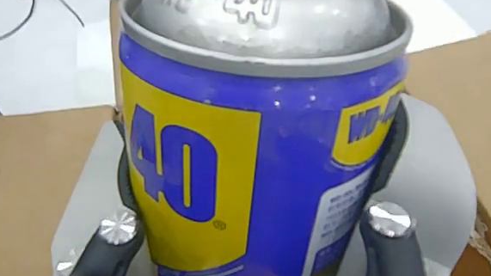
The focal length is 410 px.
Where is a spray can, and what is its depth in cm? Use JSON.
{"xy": [263, 66], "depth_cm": 6.9}
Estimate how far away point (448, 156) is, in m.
0.089
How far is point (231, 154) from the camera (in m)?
0.077
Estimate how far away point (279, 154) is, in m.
0.077
